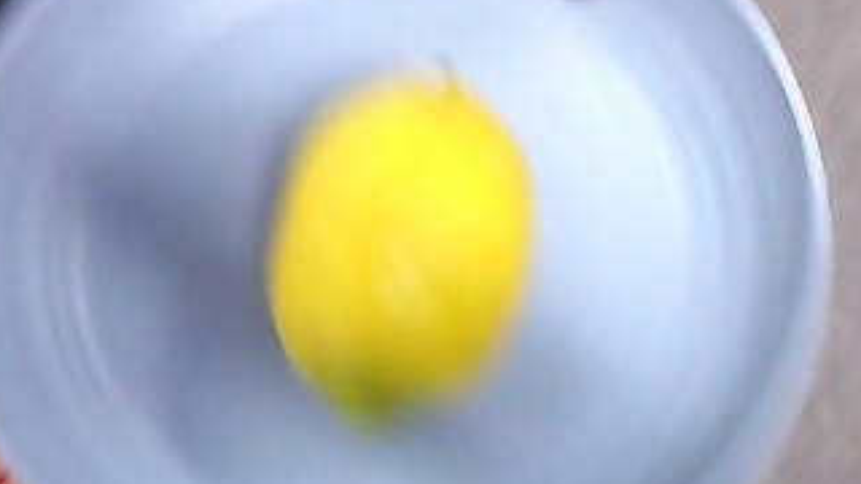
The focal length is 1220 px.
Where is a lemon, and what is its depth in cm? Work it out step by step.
Position in the image: (407, 208)
Opposite edges: (399, 76), (399, 412)
Size in the image = 412 - 76 = 336 px
Real size ≈ 7.3 cm
Distance from the camera = focal length × real size / size in the image = 1220 × 7.3 / 336 = 26.5 cm
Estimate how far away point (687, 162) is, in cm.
28.5
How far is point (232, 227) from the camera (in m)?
0.285
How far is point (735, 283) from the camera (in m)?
0.275
